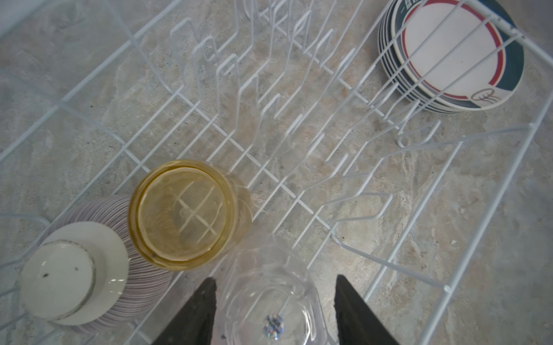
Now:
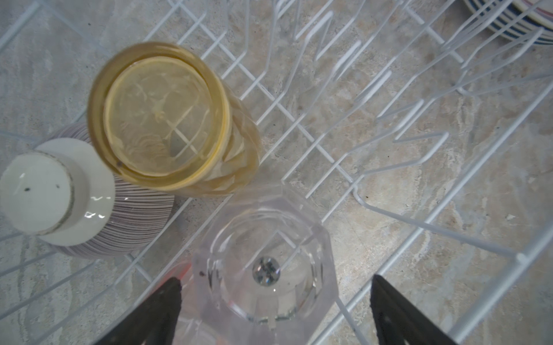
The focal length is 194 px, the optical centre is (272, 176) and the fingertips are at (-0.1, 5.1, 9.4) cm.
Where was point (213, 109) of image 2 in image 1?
[225, 201]
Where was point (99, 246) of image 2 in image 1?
[109, 319]
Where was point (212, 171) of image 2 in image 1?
[227, 246]
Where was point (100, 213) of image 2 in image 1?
[114, 288]
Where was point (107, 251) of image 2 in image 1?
[115, 323]
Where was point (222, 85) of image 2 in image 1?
[228, 182]
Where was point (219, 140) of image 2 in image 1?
[231, 223]
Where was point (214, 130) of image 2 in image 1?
[227, 216]
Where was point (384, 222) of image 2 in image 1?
[360, 258]
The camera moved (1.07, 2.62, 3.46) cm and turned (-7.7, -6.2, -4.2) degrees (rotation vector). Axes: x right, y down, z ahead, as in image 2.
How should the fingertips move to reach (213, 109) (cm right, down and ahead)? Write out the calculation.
Same point in image 1: (225, 201)
Lens distortion: small, but non-square pixels can throw off triangulation
Depth ≈ 9.0 cm
Right of the camera ≈ -2.7 cm
Down from the camera ≈ -2.9 cm
Offset = (right, down, depth) - fingertips = (-2.7, -2.9, 9.0) - (-0.1, 5.1, 9.4) = (-2.6, -8.0, -0.4) cm
Would the fingertips close on that exact spot? no
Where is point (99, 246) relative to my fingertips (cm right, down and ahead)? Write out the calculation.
Same point in image 1: (109, 319)
Lens distortion: small
With the camera's turn undone = (109, 319) rotated by (7.7, 6.2, 4.2) degrees = (145, 264)
Shift in x = 145 - 99 = 46 px
Pixels from centre = 145 - 272 = -127 px
Depth = (focal length · move right - pixels from centre · move ahead) / shift = (194 · 1.07 - (-127) · 3.46) / 46 = (207.58 - (-439.42)) / 46 = 647 / 46 = 14.1 cm
Right of the camera ≈ -12.6 cm
Down from the camera ≈ 4.7 cm
Offset = (right, down, depth) - fingertips = (-12.6, 4.7, 14.1) - (-0.1, 5.1, 9.4) = (-12.5, -0.4, 4.7) cm
Would the fingertips close on that exact spot? no
